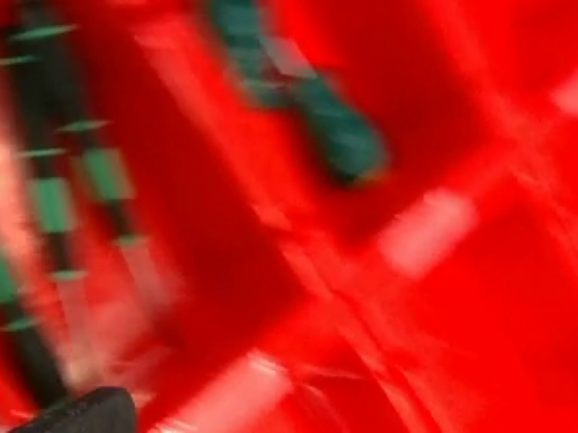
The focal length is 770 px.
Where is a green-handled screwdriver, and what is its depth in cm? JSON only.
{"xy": [47, 190], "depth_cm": 29.5}
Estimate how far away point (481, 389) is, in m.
0.430
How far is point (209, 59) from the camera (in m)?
0.269
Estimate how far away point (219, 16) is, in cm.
32.2
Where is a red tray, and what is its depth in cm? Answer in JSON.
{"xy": [377, 375], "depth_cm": 30.4}
